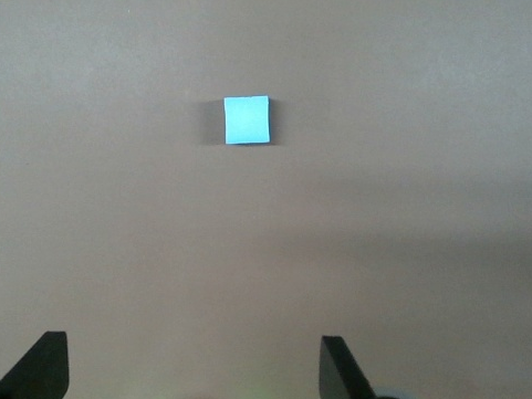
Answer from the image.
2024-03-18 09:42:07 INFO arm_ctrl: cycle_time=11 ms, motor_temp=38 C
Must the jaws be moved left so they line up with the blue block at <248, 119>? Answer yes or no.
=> no
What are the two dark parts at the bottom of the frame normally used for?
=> They look like gripper fingers, used for grasping and holding objects.
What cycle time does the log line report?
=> The log reports a cycle time of 11 ms.
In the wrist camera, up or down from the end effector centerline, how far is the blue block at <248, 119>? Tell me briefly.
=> Just 13.0 cm up.
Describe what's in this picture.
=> A small light blue square block sits on a plain grey-brown surface, with two dark gripper fingers showing at the bottom edge.
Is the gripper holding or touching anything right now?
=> No, nothing
